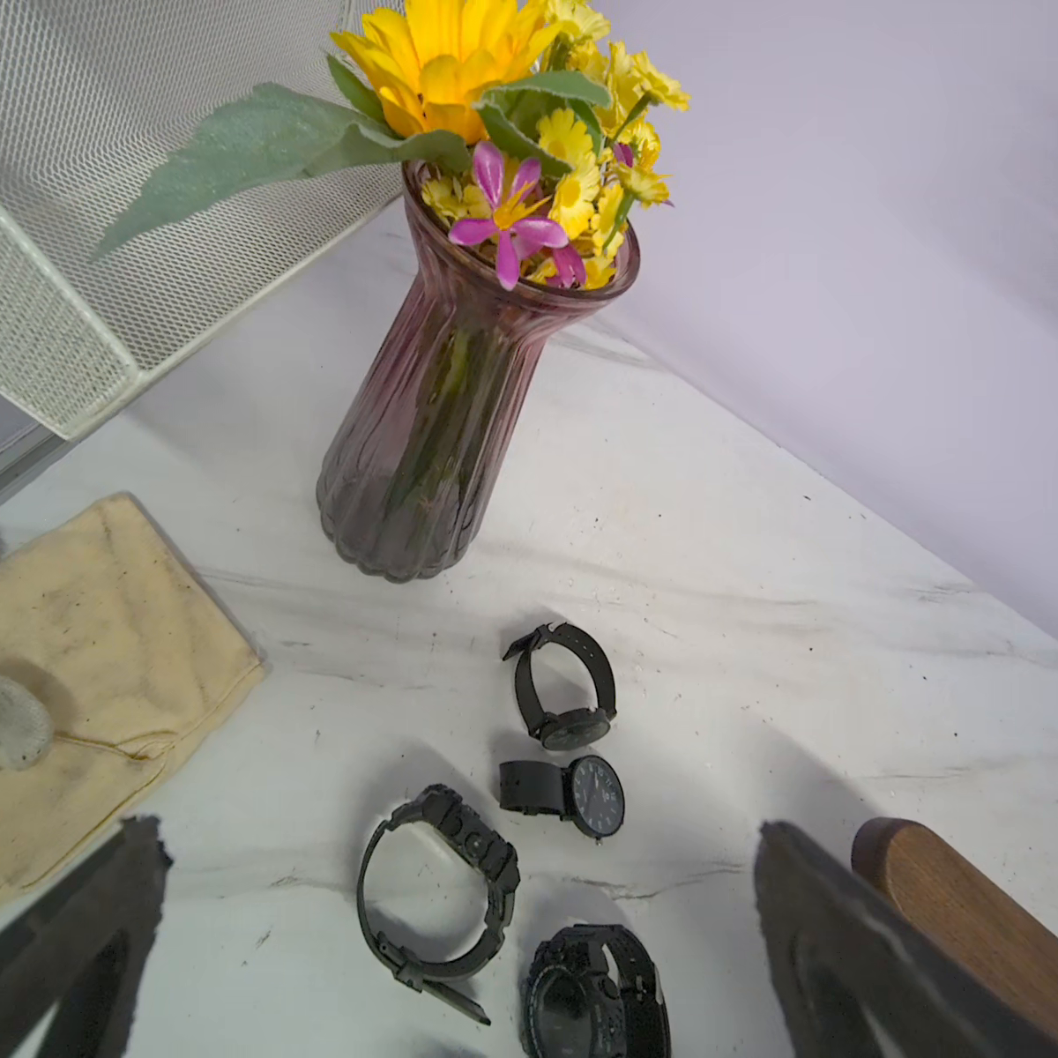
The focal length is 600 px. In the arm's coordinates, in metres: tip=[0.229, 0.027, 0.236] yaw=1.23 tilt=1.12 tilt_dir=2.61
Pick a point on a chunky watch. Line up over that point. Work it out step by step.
Chunky watch: at (481, 846)
Where the gripper would land: (286, 932)
Gap right in the picture ≈ 0.079 m
Gap up in the picture ≈ 0.030 m
Picture right, in the arm's axes = (cos(yaw), sin(yaw)) = (cos(1.23), sin(1.23)) = (0.334, 0.942)
Picture up, in the arm's axes = (-sin(yaw), cos(yaw)) = (-0.942, 0.334)
Move = gap right × picture right + gap up × picture up = 0.079 × (0.334, 0.942) + 0.030 × (-0.942, 0.334) = (-0.002, 0.084) m
Target = tip + move = (0.229, 0.027) + (-0.002, 0.084) = (0.227, 0.111) m
Distance to move = √((-0.002)² + 0.084²) = 0.084 m
Lined up to begin with (within 0.02 m)? 0.084 ≥ 0.02, so no
